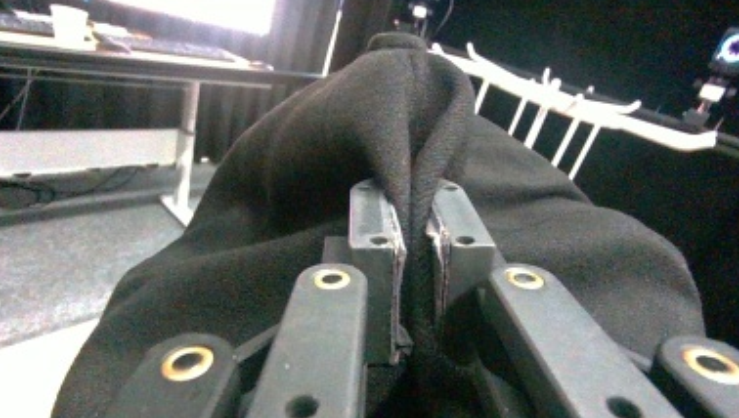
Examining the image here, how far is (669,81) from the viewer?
3.938 ft

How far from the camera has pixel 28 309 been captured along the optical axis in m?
1.132

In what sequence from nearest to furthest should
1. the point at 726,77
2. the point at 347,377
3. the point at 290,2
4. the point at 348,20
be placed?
the point at 347,377 < the point at 726,77 < the point at 348,20 < the point at 290,2

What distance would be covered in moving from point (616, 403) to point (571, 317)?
0.049 feet

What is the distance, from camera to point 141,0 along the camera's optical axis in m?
1.287

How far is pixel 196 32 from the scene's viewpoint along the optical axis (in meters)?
1.493

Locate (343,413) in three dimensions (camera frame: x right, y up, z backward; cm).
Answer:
(-0.3, -2.4, -4.9)

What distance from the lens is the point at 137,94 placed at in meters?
1.661

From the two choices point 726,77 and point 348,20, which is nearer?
point 726,77

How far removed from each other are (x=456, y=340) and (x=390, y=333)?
0.044ft

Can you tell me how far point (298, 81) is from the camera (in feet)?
4.080

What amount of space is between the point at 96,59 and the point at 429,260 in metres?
1.073

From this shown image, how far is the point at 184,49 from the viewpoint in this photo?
129.5 centimetres

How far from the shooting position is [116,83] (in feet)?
5.202

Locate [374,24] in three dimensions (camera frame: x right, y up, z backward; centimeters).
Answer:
(1.5, 57.9, -130.9)

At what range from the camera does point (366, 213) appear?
3.63 inches

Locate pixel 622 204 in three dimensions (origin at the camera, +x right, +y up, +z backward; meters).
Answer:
(0.718, 0.014, -1.208)

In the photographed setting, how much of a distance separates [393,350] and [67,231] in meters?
1.753

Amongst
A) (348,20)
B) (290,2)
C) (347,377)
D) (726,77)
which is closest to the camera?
(347,377)

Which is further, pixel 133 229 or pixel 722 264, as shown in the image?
pixel 133 229

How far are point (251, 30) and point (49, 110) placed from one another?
0.783 meters

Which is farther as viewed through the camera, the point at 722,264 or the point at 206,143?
the point at 206,143

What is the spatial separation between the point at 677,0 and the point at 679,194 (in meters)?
0.554
